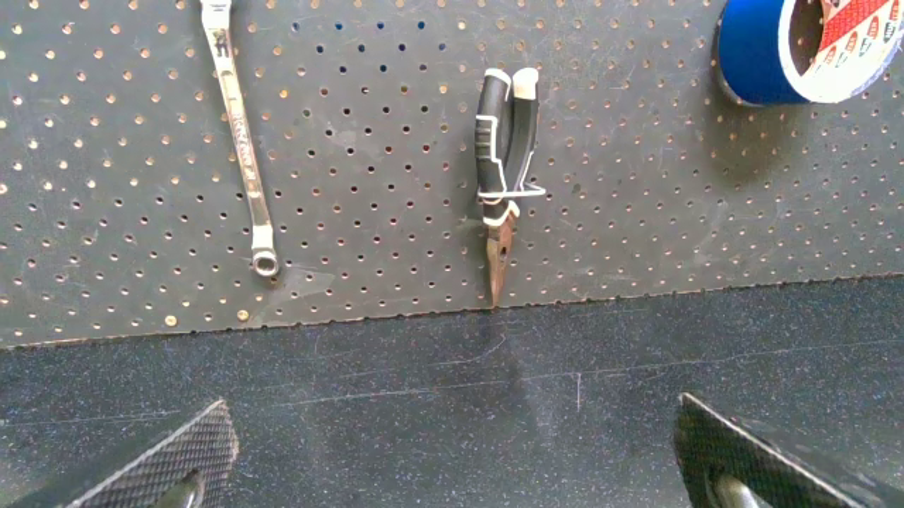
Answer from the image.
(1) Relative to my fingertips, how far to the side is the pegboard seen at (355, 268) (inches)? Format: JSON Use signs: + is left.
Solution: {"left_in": 3.2}
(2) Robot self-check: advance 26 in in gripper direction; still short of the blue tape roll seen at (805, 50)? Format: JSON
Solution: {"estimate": false}
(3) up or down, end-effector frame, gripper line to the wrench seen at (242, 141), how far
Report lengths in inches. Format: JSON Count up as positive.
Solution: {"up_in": 0.4}
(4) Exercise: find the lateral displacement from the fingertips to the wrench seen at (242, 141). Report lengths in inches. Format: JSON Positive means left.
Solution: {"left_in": 5.6}
